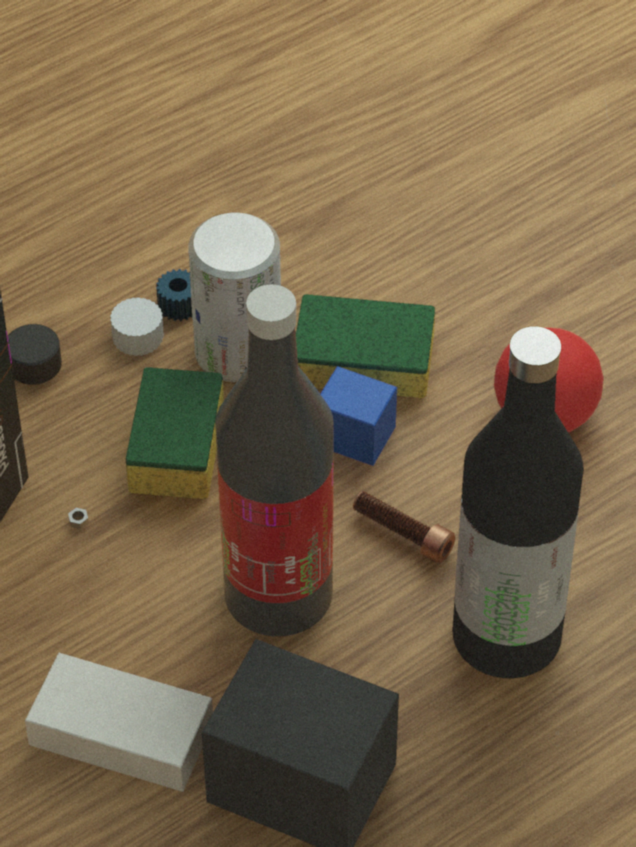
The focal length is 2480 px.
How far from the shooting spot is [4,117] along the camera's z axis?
2.042 m

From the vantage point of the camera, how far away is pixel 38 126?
2035mm

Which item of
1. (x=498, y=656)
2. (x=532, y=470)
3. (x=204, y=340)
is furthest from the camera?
(x=204, y=340)

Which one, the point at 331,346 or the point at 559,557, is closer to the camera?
the point at 559,557

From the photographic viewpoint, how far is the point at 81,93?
2.060 metres

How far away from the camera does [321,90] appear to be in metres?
2.061

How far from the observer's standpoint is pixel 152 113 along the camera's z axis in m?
2.044

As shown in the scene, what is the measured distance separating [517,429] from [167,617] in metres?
0.331

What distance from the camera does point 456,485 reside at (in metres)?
1.795

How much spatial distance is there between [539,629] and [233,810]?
23.5cm

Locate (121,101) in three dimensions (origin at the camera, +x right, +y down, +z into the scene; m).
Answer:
(-0.163, -0.267, 2.054)

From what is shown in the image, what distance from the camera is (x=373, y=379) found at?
1.799 metres

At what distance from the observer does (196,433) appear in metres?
1.777

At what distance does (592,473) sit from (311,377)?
0.722ft

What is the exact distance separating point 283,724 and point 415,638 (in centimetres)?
17.7

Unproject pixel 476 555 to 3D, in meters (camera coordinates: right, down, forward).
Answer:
(0.102, 0.085, 1.600)

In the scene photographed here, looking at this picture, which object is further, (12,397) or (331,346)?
(331,346)
